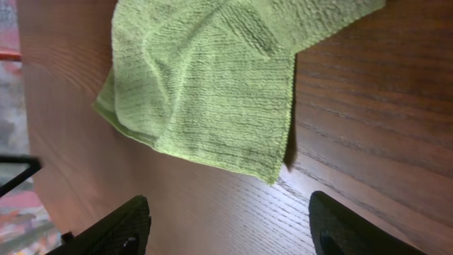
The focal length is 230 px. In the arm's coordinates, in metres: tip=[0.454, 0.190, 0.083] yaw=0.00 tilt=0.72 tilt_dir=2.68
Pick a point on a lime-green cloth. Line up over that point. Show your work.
Lime-green cloth: at (195, 96)
Going straight down, the gripper lands at: (303, 162)
Error right in the picture ≈ -0.109 m
Error up in the picture ≈ 0.047 m
Picture right, in the arm's axes = (cos(yaw), sin(yaw)) = (cos(0.00), sin(0.00)) = (1.000, 0.000)
Picture up, in the arm's axes = (-sin(yaw), cos(yaw)) = (0.000, 1.000)
Move = error right × picture right + error up × picture up = -0.109 × (1.000, 0.000) + 0.047 × (0.000, 1.000) = (-0.109, 0.047) m
New position = tip + move = (0.454, 0.190) + (-0.109, 0.047) = (0.345, 0.237) m
Length of the move = √((-0.109)² + 0.047²) = 0.119 m
Lined up before moving (within 0.02 m)? 0.119 ≥ 0.02, so no
